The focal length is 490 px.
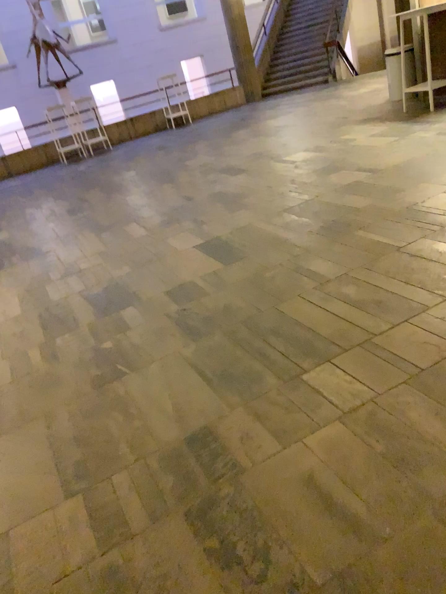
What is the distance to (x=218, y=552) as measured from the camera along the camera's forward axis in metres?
1.36

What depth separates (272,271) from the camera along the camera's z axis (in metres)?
2.94

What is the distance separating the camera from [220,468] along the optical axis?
1.63 meters

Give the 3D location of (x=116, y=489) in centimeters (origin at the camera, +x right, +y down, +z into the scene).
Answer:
(-36, 67, 166)

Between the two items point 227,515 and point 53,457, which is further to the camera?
point 53,457

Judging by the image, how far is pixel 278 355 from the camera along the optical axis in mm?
2145

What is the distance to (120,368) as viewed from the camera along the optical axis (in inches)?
92.4

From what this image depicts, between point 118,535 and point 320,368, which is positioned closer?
point 118,535

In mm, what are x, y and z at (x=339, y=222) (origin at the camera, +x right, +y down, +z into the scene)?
(800, -463, 3365)

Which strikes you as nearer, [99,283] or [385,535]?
[385,535]

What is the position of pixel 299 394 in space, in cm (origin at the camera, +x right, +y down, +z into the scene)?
(30, 40, 188)

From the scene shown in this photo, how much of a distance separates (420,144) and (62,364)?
3.96m

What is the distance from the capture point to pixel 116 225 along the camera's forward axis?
4707 mm

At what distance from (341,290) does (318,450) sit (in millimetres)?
1103

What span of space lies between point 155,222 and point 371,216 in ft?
6.41

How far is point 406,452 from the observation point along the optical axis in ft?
4.95

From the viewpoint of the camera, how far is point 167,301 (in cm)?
290

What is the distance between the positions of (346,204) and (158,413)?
2353 millimetres

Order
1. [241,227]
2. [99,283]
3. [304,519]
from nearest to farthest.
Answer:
[304,519], [99,283], [241,227]

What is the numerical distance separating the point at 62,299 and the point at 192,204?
180cm

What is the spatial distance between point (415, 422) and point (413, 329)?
552mm

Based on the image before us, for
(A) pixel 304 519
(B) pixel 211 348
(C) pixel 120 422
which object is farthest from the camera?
(B) pixel 211 348

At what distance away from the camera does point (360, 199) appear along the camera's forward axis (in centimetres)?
369
